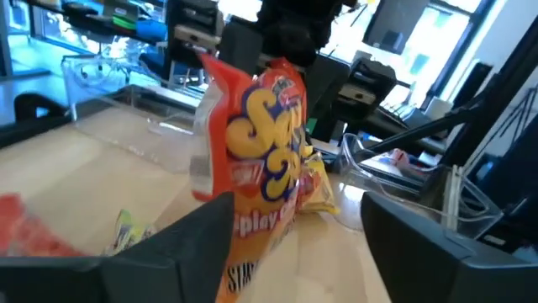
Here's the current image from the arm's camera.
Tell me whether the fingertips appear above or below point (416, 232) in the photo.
Above.
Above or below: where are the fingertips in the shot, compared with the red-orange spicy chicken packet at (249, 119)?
Below.
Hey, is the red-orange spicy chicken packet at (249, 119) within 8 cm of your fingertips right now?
Yep.
